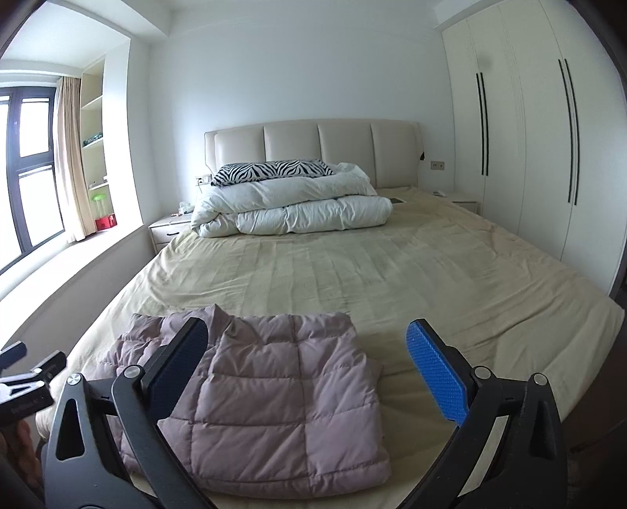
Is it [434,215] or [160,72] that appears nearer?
[434,215]

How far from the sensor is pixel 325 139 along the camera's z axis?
159.1cm

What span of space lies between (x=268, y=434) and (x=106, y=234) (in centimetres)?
200.6

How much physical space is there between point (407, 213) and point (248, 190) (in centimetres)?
75.9

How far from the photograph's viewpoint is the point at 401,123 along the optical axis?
1576mm

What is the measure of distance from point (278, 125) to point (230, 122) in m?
0.402

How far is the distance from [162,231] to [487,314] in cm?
189.9

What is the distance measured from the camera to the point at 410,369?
371 millimetres

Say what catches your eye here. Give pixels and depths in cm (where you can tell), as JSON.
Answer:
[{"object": "beige sheet", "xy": [392, 274], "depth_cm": 67.2}, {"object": "white wardrobe", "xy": [528, 137]}]

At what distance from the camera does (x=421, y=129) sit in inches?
65.54

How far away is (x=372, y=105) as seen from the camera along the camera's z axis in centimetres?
157.3

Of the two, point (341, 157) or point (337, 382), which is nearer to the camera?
point (337, 382)

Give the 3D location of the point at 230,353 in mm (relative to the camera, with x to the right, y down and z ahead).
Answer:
(-112, 145, 318)

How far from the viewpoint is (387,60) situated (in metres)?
1.420

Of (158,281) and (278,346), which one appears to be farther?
(158,281)

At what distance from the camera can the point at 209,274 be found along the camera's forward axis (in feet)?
2.409

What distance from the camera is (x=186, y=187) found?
181.0 centimetres

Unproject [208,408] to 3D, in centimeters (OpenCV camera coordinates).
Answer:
(-12.7, 19.9, 24.6)
